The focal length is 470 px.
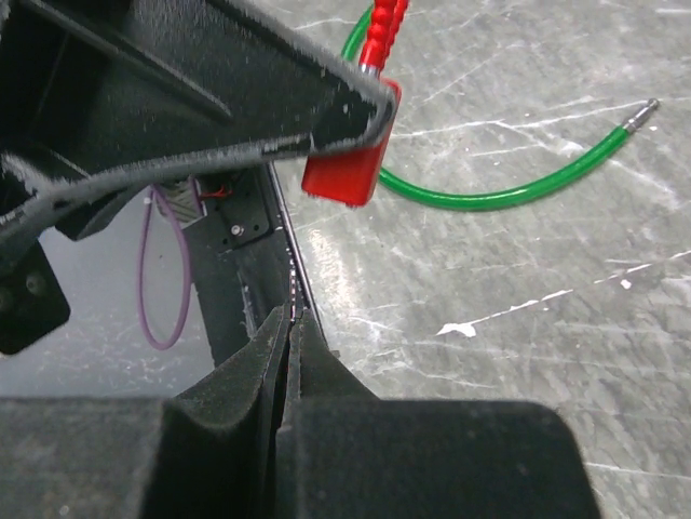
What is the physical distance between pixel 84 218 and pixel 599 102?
413 mm

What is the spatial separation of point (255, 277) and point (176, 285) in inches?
3.96

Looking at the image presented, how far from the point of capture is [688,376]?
1.186 ft

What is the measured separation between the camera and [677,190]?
381 mm

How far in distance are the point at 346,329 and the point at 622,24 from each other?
1.173ft

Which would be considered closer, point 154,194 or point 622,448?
point 622,448

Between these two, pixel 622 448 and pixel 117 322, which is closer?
pixel 622 448

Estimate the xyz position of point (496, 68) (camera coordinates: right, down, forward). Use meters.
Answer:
(0.138, -0.176, 0.441)

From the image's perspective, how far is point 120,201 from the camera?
16.3 cm

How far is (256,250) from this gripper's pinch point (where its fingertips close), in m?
0.36

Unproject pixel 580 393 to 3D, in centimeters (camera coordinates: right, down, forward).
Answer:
(18.4, 10.5, 38.2)

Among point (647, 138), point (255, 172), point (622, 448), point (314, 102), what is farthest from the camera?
point (255, 172)

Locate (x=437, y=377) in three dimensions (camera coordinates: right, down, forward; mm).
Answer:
(80, 103, 418)

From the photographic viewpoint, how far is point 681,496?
1.155ft

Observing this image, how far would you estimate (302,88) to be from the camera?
0.10m

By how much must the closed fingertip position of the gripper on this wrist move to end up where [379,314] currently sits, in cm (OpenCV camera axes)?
(4.8, 3.3, 29.5)

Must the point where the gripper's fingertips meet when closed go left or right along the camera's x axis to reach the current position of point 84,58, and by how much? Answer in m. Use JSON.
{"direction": "left", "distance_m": 0.046}

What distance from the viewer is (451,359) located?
1.366ft

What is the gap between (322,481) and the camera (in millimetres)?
30

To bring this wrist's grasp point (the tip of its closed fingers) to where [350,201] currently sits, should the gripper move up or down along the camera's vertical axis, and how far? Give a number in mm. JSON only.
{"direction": "up", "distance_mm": 32}

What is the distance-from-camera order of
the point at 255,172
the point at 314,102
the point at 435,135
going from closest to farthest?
the point at 314,102
the point at 435,135
the point at 255,172

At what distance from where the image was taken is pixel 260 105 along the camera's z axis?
107 millimetres

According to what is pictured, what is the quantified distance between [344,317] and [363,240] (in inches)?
3.00

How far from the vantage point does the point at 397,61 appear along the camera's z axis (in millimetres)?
475

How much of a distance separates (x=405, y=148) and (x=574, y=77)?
155 millimetres

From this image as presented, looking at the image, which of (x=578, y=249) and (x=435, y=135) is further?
(x=435, y=135)

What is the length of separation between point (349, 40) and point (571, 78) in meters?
0.22
